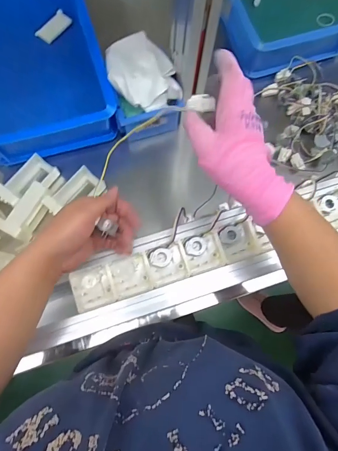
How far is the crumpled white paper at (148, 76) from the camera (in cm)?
55.3
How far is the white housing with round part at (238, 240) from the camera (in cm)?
42.7
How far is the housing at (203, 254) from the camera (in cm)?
42.0
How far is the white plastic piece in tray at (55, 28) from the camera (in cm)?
67.2
